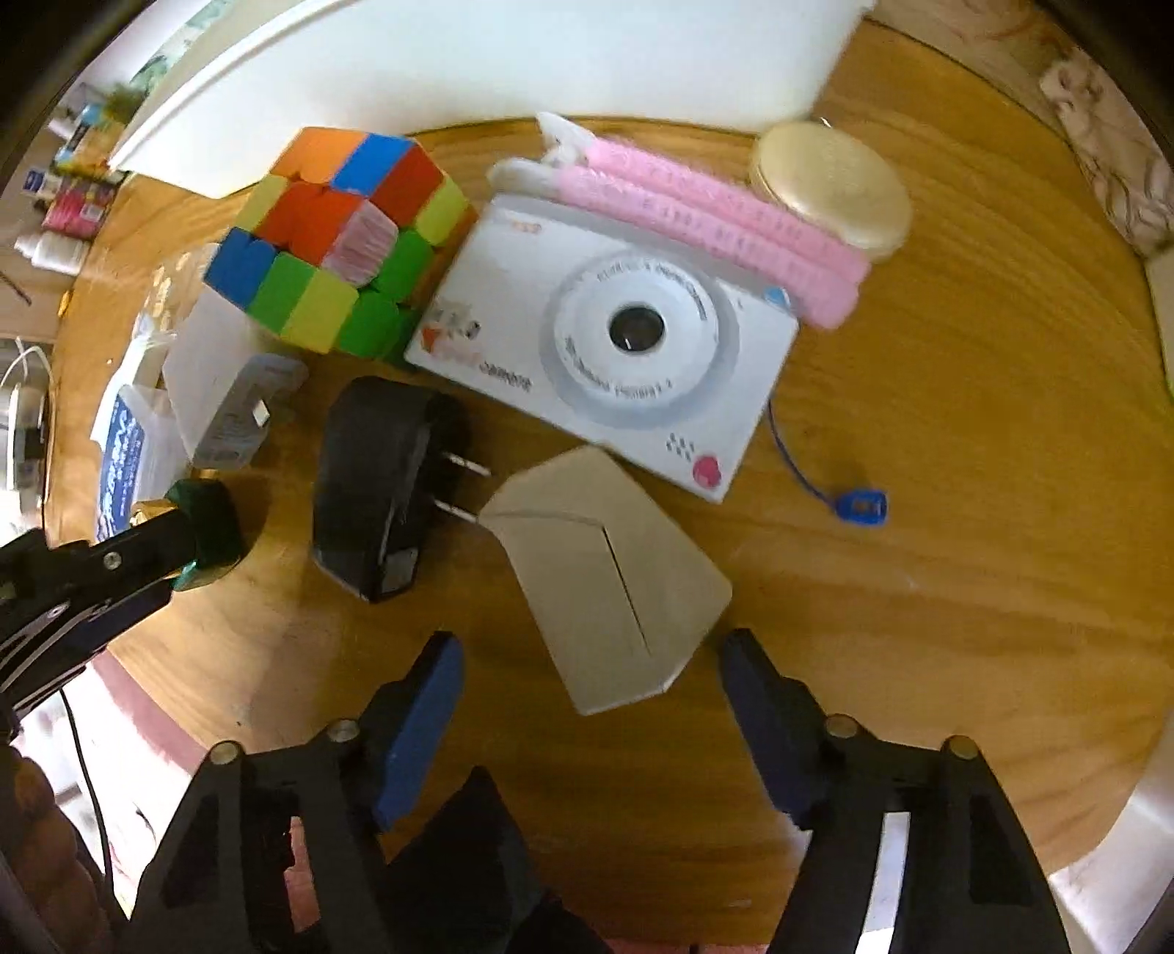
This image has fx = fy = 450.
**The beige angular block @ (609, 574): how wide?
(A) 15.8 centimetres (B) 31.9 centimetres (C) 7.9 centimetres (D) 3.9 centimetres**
(D)

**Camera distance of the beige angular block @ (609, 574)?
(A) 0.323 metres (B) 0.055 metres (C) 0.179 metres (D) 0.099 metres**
(D)

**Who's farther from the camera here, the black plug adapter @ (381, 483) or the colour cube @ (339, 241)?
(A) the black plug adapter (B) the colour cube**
(A)

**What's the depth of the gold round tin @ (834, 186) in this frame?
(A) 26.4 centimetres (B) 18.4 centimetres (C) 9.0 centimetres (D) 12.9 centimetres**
(C)

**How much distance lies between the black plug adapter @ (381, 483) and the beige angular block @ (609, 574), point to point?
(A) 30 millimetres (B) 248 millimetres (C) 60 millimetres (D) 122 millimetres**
(C)

